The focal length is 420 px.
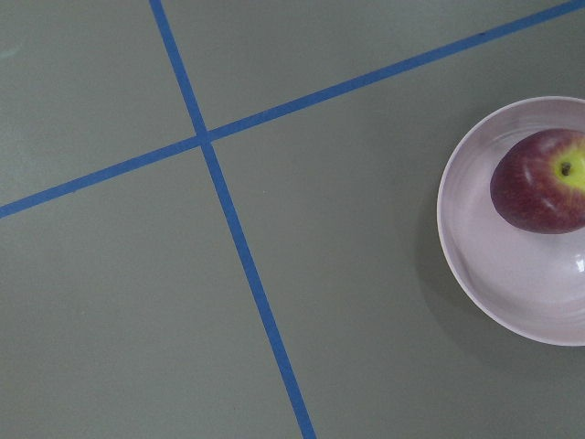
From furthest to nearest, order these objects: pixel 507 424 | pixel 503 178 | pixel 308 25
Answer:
1. pixel 308 25
2. pixel 507 424
3. pixel 503 178

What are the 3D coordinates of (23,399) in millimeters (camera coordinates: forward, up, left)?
(350, -148, 224)

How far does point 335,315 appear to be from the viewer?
35.4cm

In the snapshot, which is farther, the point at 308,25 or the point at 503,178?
the point at 308,25

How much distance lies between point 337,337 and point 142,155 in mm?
229

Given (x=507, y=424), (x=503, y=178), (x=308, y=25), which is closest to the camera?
(x=503, y=178)

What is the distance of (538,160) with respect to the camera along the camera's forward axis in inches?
11.65

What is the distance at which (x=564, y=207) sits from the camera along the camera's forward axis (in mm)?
287

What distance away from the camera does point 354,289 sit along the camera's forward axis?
1.167 feet

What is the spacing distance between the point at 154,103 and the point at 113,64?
0.054 meters

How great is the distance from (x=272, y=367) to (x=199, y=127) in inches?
8.46

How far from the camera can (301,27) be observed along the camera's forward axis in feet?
1.261

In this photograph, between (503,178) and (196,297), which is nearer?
(503,178)

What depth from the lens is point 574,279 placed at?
34.7cm

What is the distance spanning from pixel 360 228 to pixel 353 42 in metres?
0.168

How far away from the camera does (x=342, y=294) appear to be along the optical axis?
1.166ft

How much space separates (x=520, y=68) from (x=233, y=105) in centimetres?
25.7

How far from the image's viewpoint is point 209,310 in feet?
1.166

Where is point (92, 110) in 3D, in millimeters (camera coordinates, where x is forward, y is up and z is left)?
(379, 99, 178)

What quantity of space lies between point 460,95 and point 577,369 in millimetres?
248

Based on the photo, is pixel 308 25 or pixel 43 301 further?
pixel 308 25

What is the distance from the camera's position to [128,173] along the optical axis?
1.217ft

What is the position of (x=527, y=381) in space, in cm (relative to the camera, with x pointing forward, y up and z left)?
(34.4, -13.1, -19.1)
